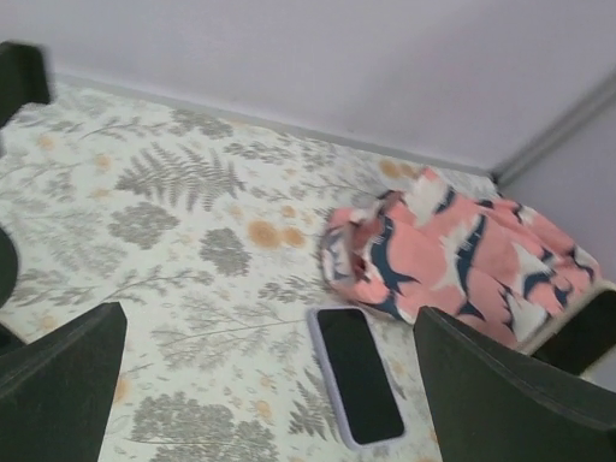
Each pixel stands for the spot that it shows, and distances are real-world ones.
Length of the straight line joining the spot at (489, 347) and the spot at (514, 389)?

Approximately 20 mm.

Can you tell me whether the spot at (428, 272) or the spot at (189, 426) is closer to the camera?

The spot at (189, 426).

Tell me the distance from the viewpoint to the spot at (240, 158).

Approximately 652 mm.

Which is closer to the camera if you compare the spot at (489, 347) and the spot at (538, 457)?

The spot at (538, 457).

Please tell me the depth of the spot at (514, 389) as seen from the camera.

Approximately 91 mm.

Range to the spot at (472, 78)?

Approximately 776 mm.

